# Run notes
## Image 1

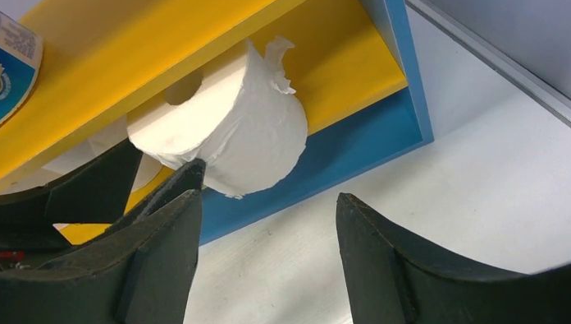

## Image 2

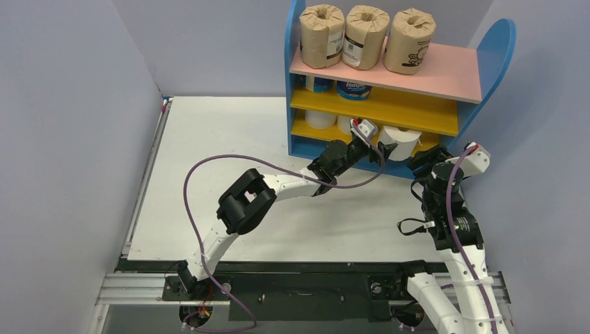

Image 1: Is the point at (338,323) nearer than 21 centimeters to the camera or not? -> No
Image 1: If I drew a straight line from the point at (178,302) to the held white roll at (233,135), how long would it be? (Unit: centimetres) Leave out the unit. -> 14.4
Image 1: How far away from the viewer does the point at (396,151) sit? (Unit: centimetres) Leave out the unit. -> 41.2
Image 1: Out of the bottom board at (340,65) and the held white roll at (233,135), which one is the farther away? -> bottom board
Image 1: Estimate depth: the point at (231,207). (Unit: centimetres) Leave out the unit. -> 48.2
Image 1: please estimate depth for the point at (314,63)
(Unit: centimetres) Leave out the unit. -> 33.8
